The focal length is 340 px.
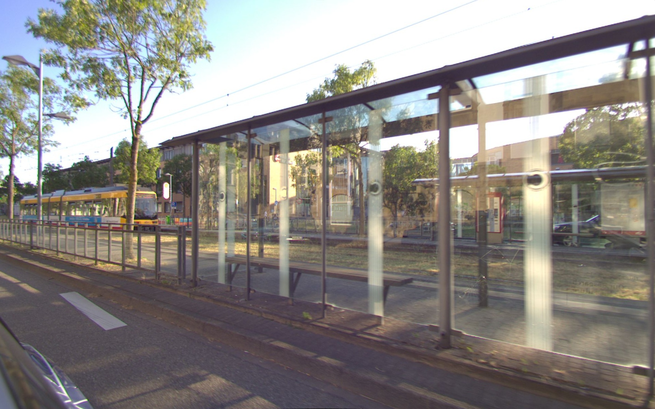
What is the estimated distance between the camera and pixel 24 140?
649 inches

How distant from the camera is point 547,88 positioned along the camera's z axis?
2.61m

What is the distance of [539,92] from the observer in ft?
8.69

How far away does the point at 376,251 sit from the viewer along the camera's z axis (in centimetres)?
1324

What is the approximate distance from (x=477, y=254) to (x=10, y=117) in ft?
69.0

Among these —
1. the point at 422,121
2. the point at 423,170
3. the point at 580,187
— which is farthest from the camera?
the point at 423,170

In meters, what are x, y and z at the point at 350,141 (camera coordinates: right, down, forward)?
(0.46, -1.00, 5.70)

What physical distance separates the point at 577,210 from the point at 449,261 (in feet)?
19.3

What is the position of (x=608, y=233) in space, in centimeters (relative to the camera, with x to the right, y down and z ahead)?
(978, 100, 1165)

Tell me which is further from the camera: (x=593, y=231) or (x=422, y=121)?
(x=593, y=231)

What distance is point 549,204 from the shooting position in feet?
8.46

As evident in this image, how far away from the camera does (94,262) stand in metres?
8.20

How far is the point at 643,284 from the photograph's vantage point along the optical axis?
22.7 feet

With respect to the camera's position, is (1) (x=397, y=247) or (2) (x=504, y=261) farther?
(1) (x=397, y=247)

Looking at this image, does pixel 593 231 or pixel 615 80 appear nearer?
pixel 615 80

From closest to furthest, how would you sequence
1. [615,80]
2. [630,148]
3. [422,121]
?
1. [615,80]
2. [422,121]
3. [630,148]

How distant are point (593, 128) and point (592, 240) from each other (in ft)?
33.3

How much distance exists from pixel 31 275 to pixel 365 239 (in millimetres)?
11892

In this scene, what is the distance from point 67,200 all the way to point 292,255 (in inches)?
1038

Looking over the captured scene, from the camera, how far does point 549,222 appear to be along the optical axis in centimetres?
258

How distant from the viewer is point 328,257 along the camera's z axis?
37.5ft

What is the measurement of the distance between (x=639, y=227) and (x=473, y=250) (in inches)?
215

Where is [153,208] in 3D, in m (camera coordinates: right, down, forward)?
(-12.07, 0.37, 24.31)
